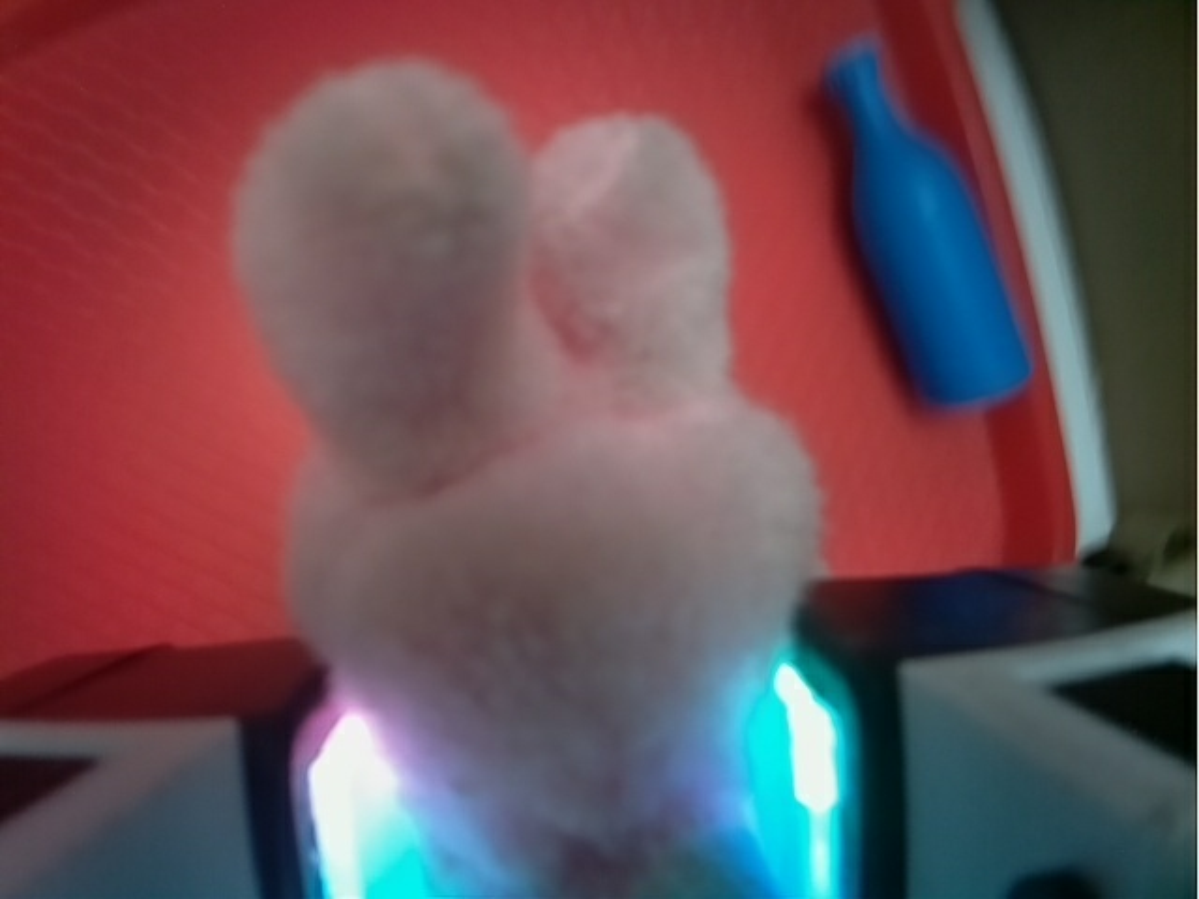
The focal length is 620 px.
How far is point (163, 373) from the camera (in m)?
0.169
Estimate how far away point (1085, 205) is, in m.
0.208
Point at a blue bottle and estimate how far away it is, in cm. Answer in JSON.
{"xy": [928, 235], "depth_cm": 17.9}
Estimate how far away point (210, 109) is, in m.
0.166
